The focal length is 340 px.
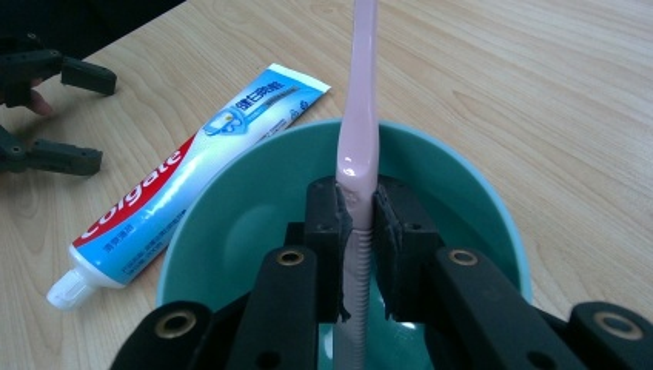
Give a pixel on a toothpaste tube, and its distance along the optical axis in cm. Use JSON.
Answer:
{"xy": [185, 176], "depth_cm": 20.2}

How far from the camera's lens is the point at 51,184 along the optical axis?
0.265m

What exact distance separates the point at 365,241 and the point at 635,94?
21.8 cm

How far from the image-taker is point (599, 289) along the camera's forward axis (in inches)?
5.97

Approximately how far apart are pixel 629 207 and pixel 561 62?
11.1 centimetres

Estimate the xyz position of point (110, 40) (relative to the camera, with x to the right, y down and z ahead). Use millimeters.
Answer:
(-618, -411, 951)

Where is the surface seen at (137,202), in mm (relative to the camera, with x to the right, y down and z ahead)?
(-108, 10, 191)

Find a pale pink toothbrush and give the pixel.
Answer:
(362, 108)

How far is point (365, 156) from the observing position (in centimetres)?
8.7

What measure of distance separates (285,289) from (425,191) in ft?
0.218

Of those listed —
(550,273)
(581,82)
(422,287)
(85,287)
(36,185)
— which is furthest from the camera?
(36,185)

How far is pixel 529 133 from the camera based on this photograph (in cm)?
20.2

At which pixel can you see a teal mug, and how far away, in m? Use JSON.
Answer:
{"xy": [233, 232], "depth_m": 0.113}

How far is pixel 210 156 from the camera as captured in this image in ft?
0.688

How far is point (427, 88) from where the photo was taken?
0.237m

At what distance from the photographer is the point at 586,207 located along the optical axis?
172 millimetres

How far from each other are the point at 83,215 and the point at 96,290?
0.066m

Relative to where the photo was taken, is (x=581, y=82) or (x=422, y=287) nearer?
(x=422, y=287)

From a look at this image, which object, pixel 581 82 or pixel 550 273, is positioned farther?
pixel 581 82

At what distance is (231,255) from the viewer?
4.46 inches
